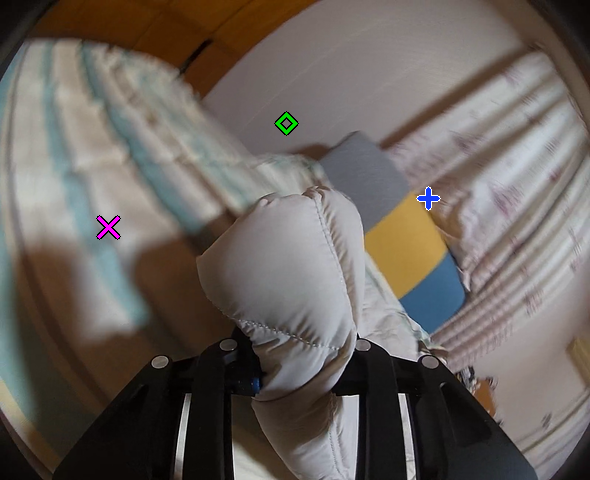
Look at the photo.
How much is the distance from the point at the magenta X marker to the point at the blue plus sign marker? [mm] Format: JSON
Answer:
{"answer_mm": 1271}
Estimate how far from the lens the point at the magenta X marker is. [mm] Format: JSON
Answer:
{"answer_mm": 137}
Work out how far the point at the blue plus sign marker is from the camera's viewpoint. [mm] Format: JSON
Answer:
{"answer_mm": 1046}
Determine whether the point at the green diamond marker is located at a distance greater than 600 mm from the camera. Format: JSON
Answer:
{"answer": true}
